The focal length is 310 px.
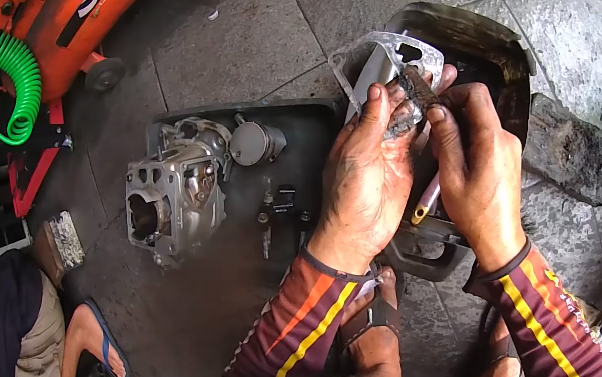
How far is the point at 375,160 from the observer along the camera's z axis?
20.6cm

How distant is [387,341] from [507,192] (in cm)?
29.9

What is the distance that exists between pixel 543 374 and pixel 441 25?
410mm

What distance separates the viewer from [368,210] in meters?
0.208

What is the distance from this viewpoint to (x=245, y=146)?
0.418 m

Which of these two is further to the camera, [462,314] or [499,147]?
[462,314]

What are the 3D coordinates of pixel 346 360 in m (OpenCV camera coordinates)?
(0.063, 0.276, 0.441)

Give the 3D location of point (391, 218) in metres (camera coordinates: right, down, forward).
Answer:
(0.069, 0.023, 0.230)

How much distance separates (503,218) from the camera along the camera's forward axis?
18.6 cm

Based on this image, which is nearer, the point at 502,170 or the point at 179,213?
the point at 502,170

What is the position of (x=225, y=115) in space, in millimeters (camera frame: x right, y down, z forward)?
(-129, -121, 498)

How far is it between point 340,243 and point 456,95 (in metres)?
0.137

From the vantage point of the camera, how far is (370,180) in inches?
8.00

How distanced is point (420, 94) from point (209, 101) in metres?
0.395

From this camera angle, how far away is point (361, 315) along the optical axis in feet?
1.354

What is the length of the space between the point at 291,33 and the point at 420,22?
0.682 feet

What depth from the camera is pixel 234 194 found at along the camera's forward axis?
505 mm

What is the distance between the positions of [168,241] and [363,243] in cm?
28.7

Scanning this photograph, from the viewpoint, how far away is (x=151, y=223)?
1.466 feet

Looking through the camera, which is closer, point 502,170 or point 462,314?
point 502,170

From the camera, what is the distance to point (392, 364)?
1.212 feet
